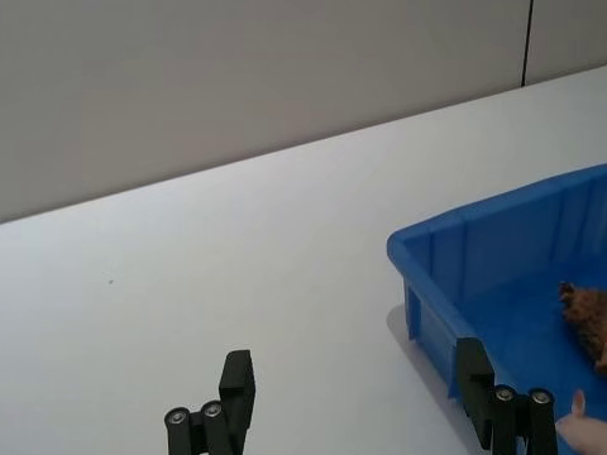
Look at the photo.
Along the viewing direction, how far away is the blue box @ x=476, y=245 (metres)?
That's 0.298 m.

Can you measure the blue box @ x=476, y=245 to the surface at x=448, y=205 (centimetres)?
Estimated: 12.1 cm.

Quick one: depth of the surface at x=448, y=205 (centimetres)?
That's 41.5 cm.

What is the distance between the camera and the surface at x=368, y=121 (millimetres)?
The camera is 554 mm from the surface at x=368, y=121.

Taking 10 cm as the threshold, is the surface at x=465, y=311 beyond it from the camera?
Yes

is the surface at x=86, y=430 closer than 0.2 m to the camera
No

